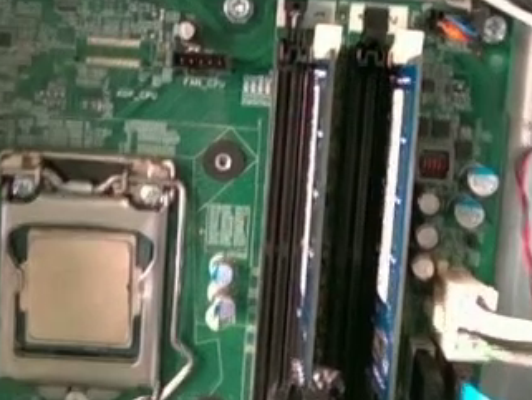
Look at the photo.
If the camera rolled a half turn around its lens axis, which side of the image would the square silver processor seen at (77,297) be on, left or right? right
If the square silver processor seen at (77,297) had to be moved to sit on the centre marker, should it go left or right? right
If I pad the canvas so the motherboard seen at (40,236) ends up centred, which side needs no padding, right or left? right
